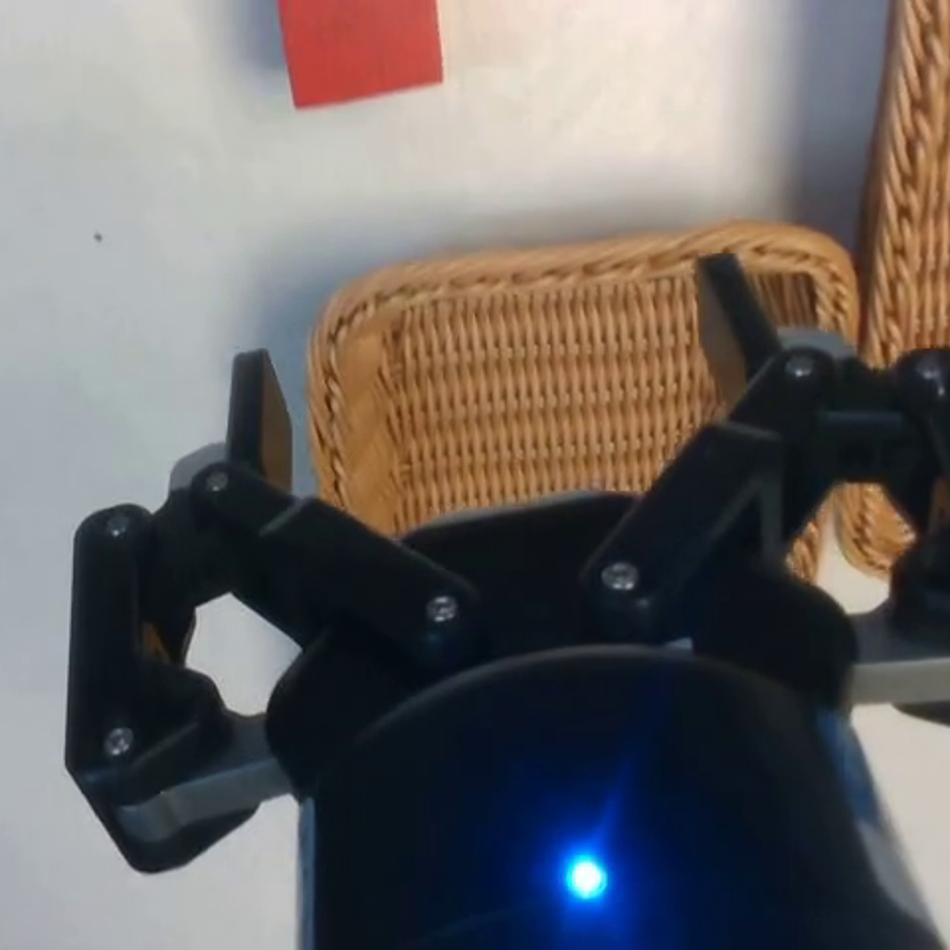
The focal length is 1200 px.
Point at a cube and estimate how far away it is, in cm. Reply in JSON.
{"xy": [365, 48], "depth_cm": 37.9}
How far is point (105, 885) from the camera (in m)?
0.670
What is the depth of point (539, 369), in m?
0.494
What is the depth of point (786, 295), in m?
0.439
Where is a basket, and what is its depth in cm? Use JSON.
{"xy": [572, 424], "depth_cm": 50.9}
